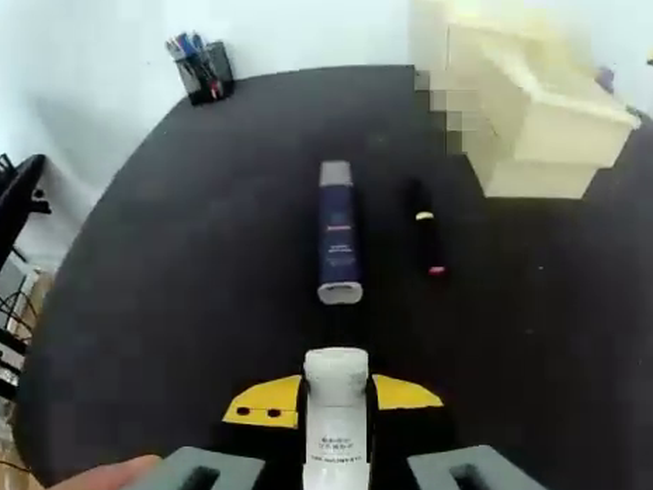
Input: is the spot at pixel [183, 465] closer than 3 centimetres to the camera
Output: no
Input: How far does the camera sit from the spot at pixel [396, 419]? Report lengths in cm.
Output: 7.4 centimetres
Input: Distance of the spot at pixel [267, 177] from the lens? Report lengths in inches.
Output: 11.3 inches
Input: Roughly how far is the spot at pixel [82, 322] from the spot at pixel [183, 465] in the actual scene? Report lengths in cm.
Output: 25.3 centimetres
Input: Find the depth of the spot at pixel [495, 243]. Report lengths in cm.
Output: 20.7 centimetres
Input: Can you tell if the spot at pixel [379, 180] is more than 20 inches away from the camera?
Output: no
